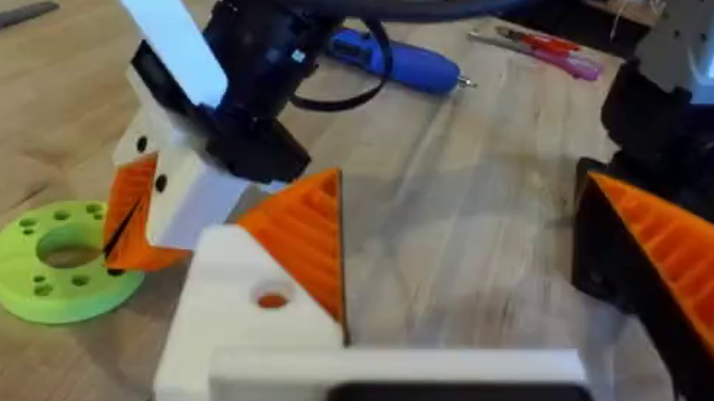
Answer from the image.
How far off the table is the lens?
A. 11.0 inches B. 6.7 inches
A
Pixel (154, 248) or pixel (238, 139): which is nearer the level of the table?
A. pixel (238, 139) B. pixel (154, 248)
B
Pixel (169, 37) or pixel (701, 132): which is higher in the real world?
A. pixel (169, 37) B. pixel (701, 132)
A
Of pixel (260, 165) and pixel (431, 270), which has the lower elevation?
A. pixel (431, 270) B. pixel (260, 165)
A
